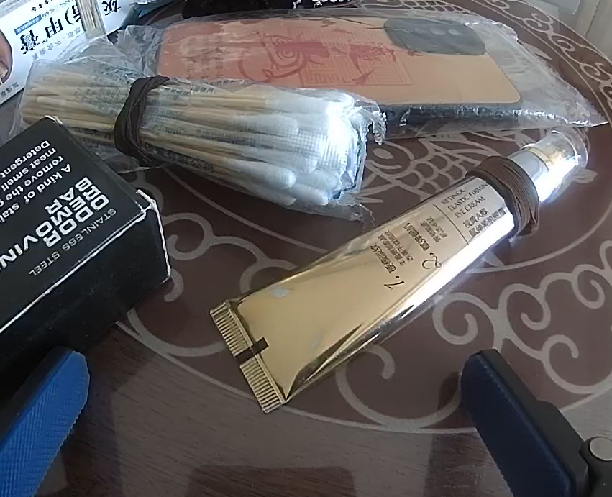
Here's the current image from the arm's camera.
(1) Check whether the distance from the camera to pixel 424,188 is below 30 cm.
Solution: Yes
(2) Along the viewing direction, how far away is pixel 8,277 in centimeters?
Solution: 8.8
(3) Please report the distance between the lens and pixel 371,293. (in centimeters)
Solution: 12.0
(4) How far is pixel 120,393 from me, looking through this camera in centimeters?
Solution: 11.0
